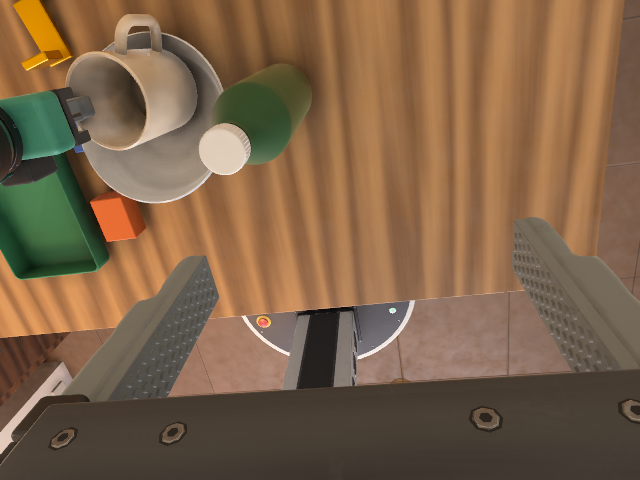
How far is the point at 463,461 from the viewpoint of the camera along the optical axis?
0.06 m

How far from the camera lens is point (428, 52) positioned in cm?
50.5

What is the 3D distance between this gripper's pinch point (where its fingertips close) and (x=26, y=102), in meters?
0.31

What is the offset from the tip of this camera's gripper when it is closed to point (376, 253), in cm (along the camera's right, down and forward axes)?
(6.7, 1.1, 46.3)

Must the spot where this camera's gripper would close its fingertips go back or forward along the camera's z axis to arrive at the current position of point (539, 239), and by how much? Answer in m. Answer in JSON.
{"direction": "back", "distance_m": 0.029}

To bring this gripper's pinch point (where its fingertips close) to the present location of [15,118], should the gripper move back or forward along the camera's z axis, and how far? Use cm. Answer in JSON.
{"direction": "forward", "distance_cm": 17.9}

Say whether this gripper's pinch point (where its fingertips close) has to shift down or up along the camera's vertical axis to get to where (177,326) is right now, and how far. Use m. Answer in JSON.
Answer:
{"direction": "down", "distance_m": 0.020}

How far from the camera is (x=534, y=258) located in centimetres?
13.2

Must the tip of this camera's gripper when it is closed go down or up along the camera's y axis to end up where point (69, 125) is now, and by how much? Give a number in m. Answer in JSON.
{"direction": "up", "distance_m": 0.104}

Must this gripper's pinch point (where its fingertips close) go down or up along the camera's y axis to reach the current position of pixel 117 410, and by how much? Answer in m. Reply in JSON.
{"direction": "down", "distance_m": 0.024}

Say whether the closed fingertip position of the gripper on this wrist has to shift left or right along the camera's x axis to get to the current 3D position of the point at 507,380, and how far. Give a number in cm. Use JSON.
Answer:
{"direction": "right", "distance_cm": 1.8}

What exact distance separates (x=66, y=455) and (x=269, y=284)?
596 mm

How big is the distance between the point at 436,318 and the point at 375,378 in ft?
1.28

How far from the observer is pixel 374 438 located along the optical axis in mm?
66

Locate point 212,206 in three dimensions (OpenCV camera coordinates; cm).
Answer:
(-15.0, -4.7, 61.8)

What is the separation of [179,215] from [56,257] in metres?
0.22

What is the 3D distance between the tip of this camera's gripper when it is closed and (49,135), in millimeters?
305

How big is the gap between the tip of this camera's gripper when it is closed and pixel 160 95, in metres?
0.37

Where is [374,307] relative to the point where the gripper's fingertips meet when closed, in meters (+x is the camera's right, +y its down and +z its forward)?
(0.157, 0.202, 1.213)

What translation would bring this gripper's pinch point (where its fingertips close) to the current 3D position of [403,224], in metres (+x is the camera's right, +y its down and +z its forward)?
(0.101, -0.029, 0.439)
